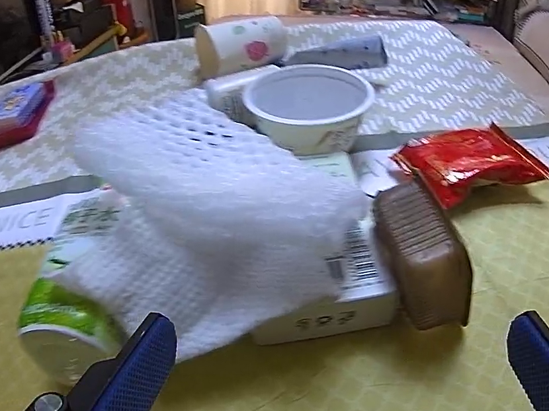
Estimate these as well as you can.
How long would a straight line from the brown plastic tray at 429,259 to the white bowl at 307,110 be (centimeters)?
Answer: 17.6 centimeters
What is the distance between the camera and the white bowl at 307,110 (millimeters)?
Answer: 303 millimeters
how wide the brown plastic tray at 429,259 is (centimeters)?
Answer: 3.4 centimeters
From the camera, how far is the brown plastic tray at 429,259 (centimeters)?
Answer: 16.9 centimeters
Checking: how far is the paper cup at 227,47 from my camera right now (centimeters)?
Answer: 36.9 centimeters
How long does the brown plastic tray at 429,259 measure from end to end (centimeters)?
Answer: 7.4 centimeters
